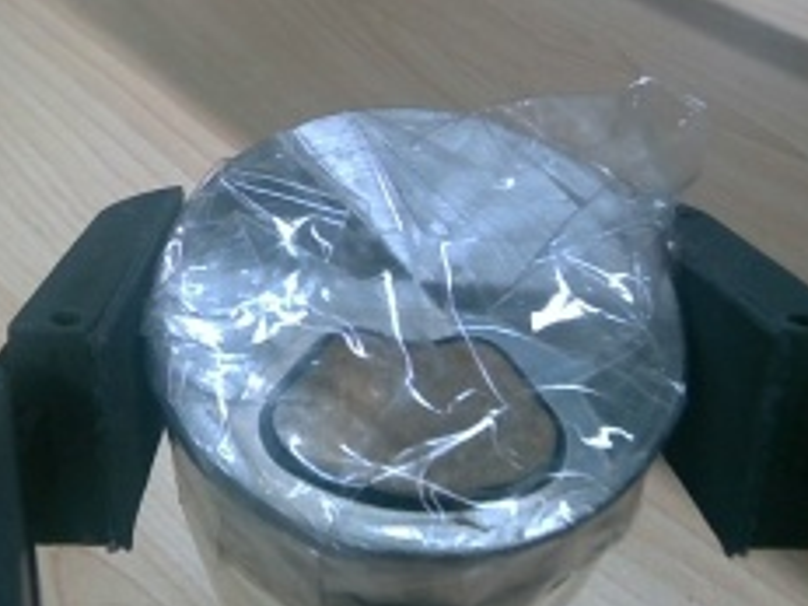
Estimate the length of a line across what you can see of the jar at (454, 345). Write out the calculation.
Physical span ≈ 5.8 cm
Edges: (148, 345), (683, 345)
Span in the image = 683 − 148 = 535 px
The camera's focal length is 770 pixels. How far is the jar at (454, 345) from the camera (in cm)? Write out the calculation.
Distance = focal length × physical span ÷ span in the image = 770 × 5.8 ÷ 535 = 8.3 cm
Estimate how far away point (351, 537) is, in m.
0.068
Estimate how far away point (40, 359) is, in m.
0.073
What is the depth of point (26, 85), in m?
0.416
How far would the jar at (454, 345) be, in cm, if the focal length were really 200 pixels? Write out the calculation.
Distance = focal length × physical span ÷ span in the image = 200 × 5.8 ÷ 535 = 2.2 cm
